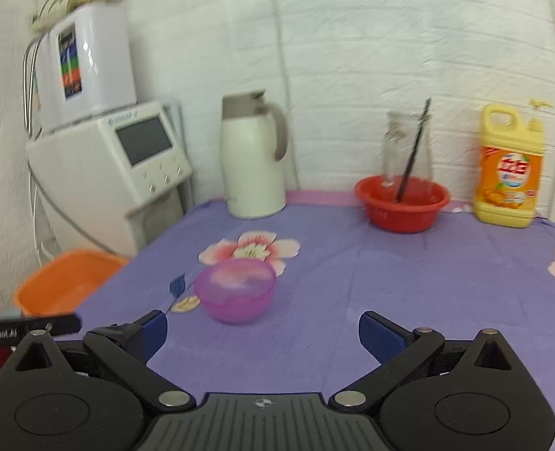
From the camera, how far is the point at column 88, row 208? roughly 64.5 centimetres
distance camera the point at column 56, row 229 roughly 74.7 centimetres
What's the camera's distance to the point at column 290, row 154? roughly 69.2 centimetres
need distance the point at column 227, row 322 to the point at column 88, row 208 roughly 53.0 centimetres
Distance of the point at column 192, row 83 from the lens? roughly 67.8 centimetres
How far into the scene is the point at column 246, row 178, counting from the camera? roughly 59.7 centimetres
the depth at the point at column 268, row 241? roughly 52.7 centimetres
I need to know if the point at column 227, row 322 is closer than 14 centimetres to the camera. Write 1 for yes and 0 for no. 0
